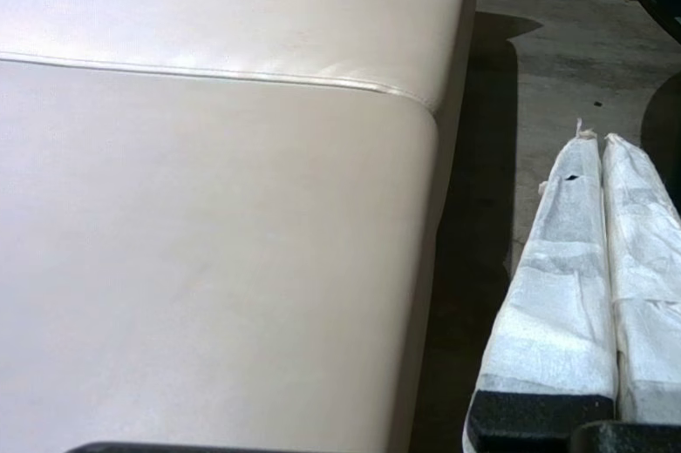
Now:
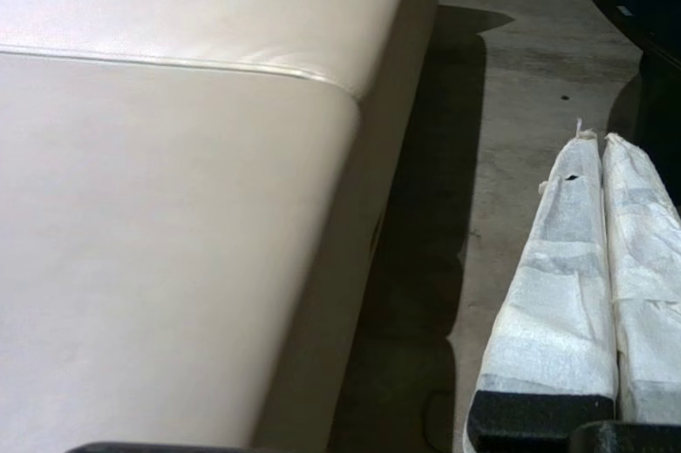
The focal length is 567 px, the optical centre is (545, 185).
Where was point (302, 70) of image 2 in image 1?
[377, 84]
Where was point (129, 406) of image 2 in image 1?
[269, 426]
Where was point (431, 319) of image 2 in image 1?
[480, 327]
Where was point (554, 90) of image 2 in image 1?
[586, 96]
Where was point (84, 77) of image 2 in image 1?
[172, 92]
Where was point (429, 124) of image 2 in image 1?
[465, 131]
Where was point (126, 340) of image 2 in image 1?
[256, 359]
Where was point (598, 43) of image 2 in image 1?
[626, 49]
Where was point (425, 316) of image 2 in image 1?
[474, 324]
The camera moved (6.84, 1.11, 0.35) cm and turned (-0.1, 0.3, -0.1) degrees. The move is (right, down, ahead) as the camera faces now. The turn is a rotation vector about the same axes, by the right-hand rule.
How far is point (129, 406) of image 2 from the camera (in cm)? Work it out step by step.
Same point in image 1: (269, 426)
Lens distortion: small
Without the rotation = (269, 426) rotated by (0.1, -0.3, 0.1) degrees = (265, 425)
Parallax in x = 265 − 129 = 136 px
Pixels from centre = 265 − 545 = -280 px
Depth = (focal length × move right − pixels from centre × move ahead) / parallax = (567 × 6.84 − (-280) × 0.35) / 136 = (3878.28 − (-98)) / 136 = 3976.28 / 136 = 29.2 cm
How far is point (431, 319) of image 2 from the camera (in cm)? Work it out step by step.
Same point in image 1: (480, 327)
Lens distortion: small
Without the rotation = (480, 327) rotated by (0.1, -0.3, 0.1) degrees = (477, 326)
Parallax in x = 477 − 431 = 46 px
Pixels from centre = 477 − 545 = -68 px
Depth = (focal length × move right − pixels from centre × move ahead) / parallax = (567 × 6.84 − (-68) × 0.35) / 46 = (3878.28 − (-23.8)) / 46 = 3902.08 / 46 = 84.8 cm
